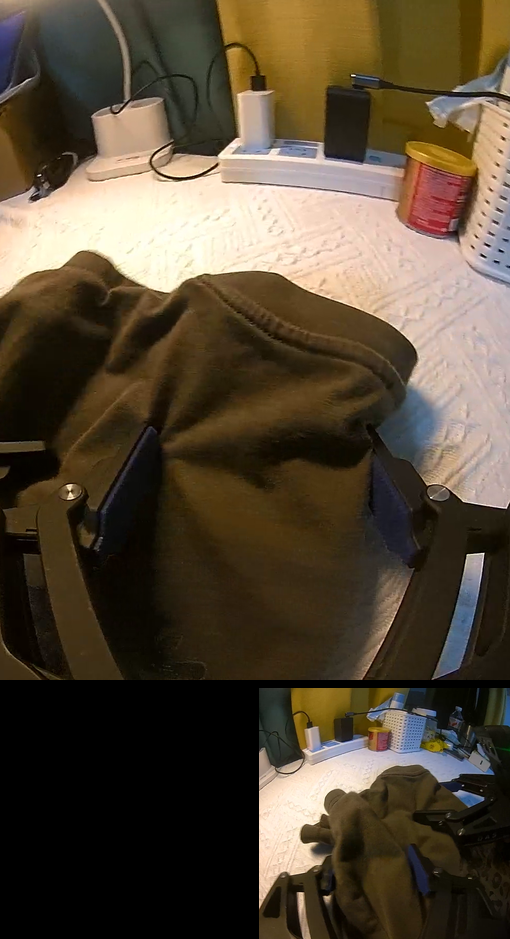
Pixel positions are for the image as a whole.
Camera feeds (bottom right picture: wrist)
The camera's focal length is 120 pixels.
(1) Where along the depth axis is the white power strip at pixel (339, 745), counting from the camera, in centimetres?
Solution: I'd say 24.1 cm.
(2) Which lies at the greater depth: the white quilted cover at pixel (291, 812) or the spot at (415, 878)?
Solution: That would be the white quilted cover at pixel (291, 812).
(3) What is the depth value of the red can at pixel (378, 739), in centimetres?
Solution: The camera is 25.9 cm from the red can at pixel (378, 739).
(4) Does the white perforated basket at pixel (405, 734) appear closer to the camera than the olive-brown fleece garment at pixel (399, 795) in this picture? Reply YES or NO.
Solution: NO
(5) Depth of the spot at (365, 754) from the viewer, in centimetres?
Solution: It's about 26.8 cm away.
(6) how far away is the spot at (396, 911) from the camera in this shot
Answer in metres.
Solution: It's 0.064 m away.
